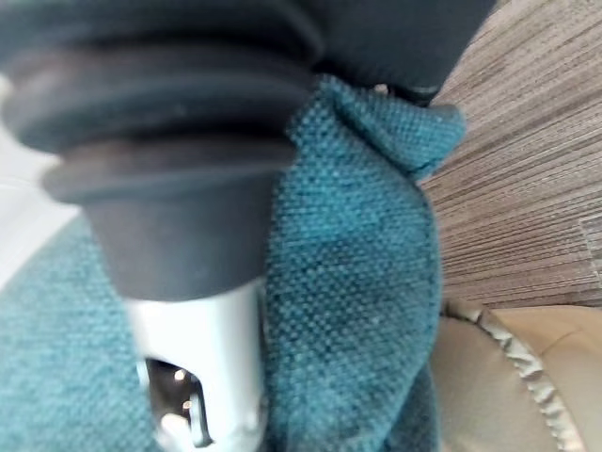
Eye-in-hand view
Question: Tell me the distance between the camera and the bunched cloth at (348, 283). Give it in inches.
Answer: About 2.5in.

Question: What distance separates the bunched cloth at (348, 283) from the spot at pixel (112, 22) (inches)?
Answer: About 2.4in.

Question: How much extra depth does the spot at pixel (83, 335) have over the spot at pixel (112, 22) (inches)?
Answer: About 0.8in.

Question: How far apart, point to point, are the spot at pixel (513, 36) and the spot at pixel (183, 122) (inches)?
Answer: About 29.0in.

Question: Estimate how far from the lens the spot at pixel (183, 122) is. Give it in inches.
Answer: About 1.9in.

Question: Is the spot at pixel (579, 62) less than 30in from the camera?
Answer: Yep.

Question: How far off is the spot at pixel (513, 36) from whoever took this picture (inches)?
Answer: About 20.6in.

